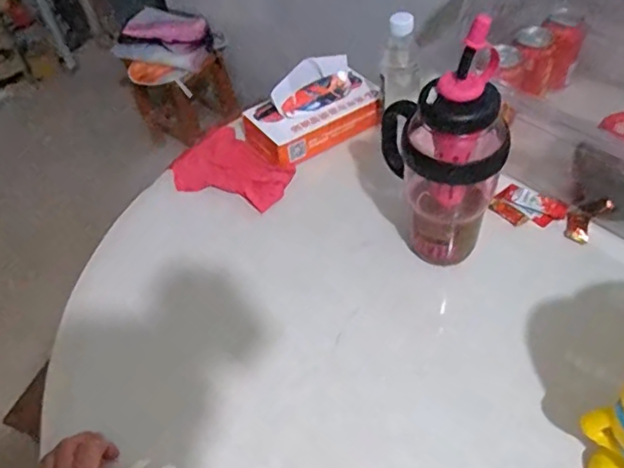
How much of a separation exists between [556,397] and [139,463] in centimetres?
42.5

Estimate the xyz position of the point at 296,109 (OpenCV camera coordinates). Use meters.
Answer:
(-0.024, -0.185, 0.829)

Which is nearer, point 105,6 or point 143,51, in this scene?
point 143,51

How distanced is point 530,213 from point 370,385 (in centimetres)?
30.6

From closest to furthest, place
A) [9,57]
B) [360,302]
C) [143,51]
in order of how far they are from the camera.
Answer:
[360,302] → [143,51] → [9,57]

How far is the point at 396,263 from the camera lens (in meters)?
0.705

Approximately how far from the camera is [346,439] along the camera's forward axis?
1.939 ft

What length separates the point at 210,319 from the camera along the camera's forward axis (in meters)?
0.687

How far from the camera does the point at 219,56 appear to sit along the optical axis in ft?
5.892

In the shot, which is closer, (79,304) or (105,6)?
(79,304)

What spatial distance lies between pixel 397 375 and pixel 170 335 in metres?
0.274

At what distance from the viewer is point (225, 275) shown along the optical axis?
71.8cm

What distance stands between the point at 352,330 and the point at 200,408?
0.631 feet

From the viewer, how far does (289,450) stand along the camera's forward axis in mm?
587

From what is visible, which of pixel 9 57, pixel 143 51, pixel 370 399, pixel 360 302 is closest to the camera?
pixel 370 399

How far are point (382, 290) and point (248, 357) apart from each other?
179 millimetres

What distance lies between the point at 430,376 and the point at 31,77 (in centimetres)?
247.4

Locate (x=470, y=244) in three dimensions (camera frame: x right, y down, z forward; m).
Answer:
(0.189, 0.012, 0.666)

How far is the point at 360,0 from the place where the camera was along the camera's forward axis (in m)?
1.644

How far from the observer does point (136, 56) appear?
1.796m

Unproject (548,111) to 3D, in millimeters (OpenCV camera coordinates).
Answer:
(323, -167, 761)

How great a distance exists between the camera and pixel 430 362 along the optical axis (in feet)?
2.056
